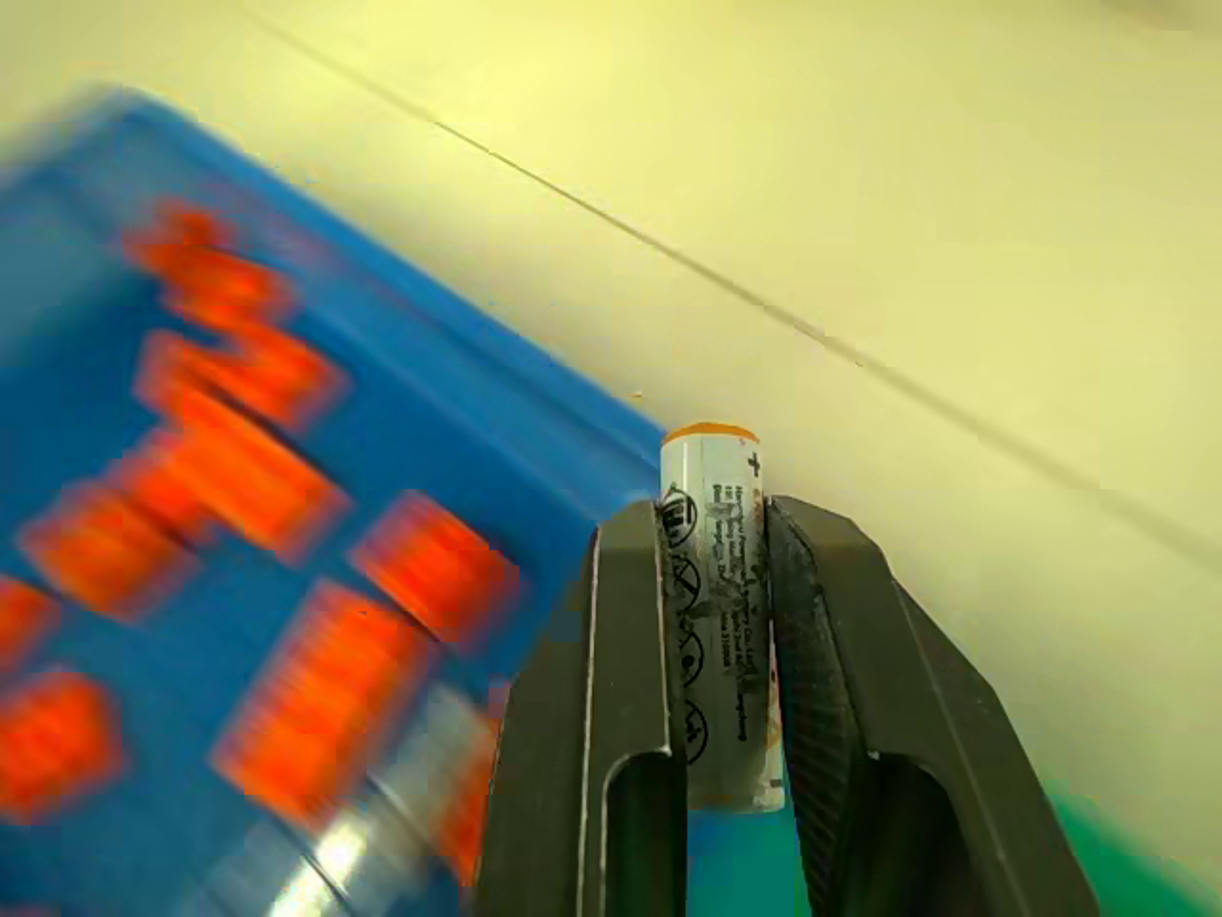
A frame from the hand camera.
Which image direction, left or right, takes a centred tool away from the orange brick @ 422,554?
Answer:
Right
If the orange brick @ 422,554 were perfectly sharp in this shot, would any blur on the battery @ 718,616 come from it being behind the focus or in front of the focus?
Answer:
In front of the focus
